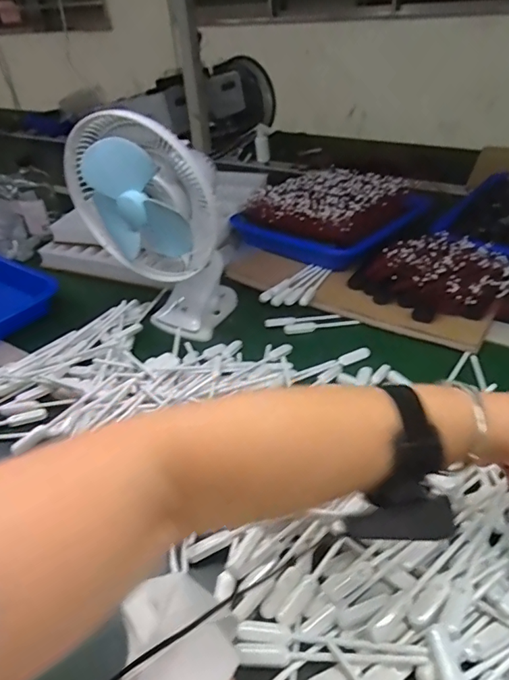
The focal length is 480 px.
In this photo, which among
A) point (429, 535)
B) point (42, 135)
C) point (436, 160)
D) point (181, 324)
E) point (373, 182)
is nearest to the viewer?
point (429, 535)

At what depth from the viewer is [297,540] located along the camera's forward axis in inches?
16.62

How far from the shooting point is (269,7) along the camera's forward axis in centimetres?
234.4

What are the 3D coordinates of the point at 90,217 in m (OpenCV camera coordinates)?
(-0.227, -0.168, 0.667)

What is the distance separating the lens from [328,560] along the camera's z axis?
0.414 m

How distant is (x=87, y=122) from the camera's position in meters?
0.565

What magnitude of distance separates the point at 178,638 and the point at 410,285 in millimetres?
569

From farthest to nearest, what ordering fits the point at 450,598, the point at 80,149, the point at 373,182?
the point at 373,182, the point at 80,149, the point at 450,598

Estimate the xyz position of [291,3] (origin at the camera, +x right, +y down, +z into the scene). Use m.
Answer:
(0.179, -1.608, 2.316)

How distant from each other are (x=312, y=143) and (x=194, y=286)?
1051 mm

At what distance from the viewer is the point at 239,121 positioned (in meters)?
1.965

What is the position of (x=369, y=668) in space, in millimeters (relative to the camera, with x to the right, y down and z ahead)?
(84, 240, 354)

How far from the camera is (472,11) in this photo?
2168 mm

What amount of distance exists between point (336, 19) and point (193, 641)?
2609 mm

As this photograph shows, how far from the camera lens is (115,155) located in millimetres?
577

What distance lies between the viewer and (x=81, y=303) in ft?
3.077

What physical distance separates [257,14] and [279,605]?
2684mm

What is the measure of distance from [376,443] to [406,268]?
0.523 metres

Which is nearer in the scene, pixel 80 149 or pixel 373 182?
pixel 80 149

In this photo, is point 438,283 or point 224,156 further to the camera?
point 224,156

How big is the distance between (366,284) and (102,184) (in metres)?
0.414

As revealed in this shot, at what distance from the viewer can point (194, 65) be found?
1.331 meters
